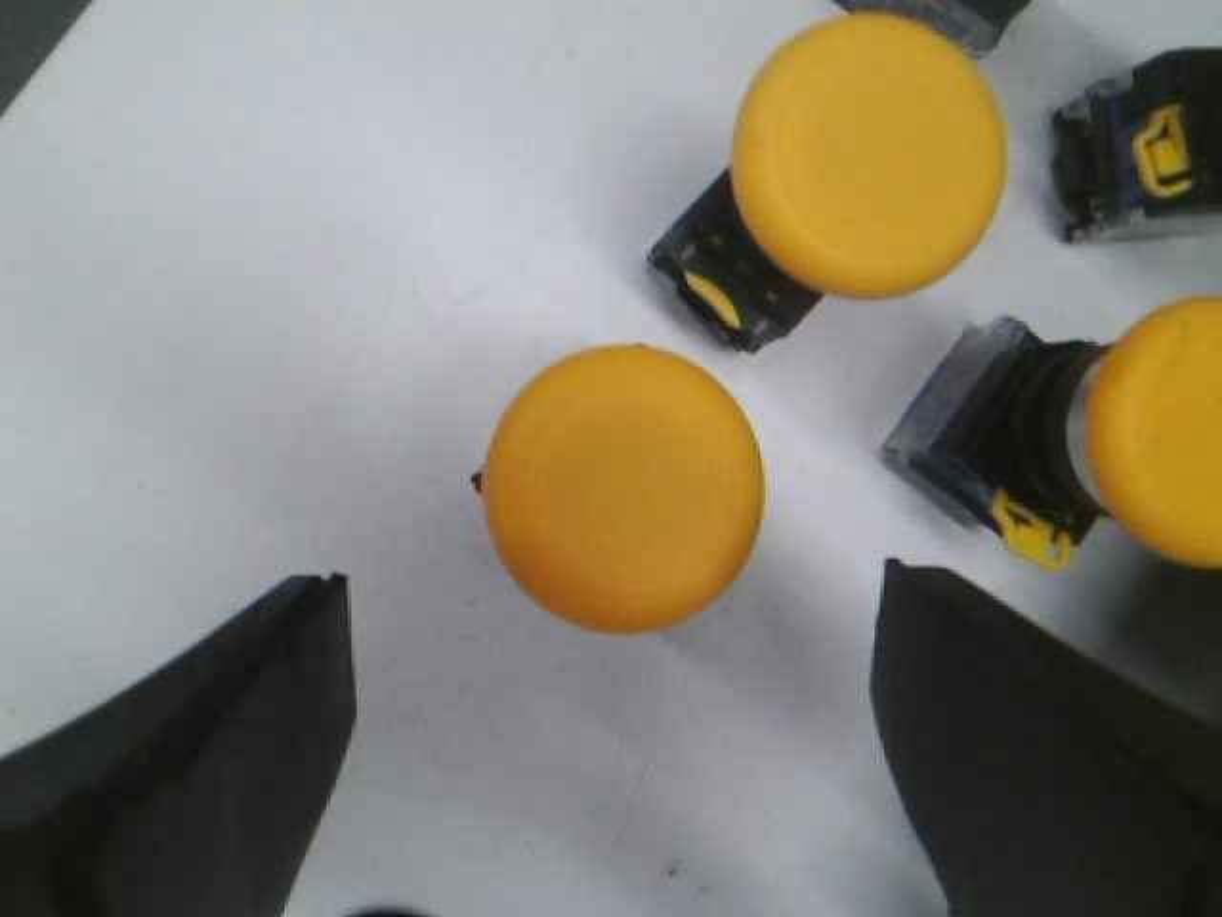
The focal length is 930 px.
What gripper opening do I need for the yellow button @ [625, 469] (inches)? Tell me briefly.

To grasp the yellow button @ [625, 469], the gripper must open about 1.5 inches.

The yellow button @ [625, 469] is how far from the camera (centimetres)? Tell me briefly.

From the lens, the yellow button @ [625, 469] is about 12.3 centimetres away.

